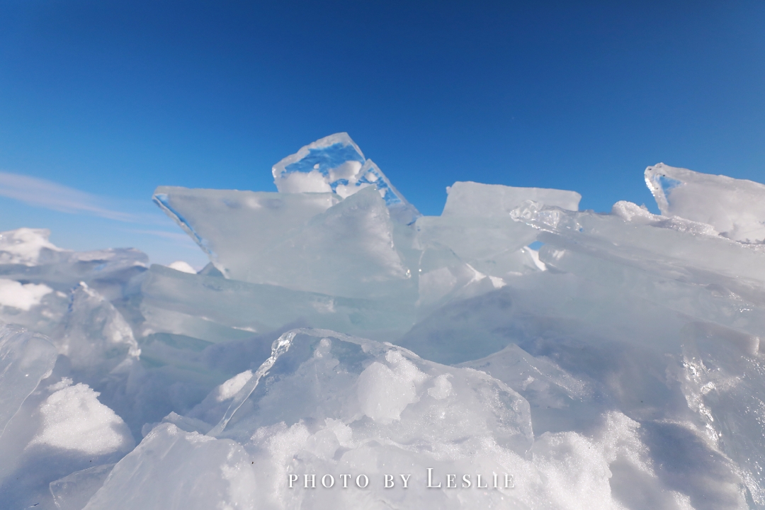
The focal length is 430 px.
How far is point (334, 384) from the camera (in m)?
0.548
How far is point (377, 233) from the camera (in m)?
0.960
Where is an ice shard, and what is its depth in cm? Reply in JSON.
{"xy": [489, 224], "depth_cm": 116.2}
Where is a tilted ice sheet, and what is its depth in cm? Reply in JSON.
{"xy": [256, 309], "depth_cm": 100.8}
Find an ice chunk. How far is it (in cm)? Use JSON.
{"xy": [370, 394], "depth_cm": 51.6}
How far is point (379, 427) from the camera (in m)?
0.502
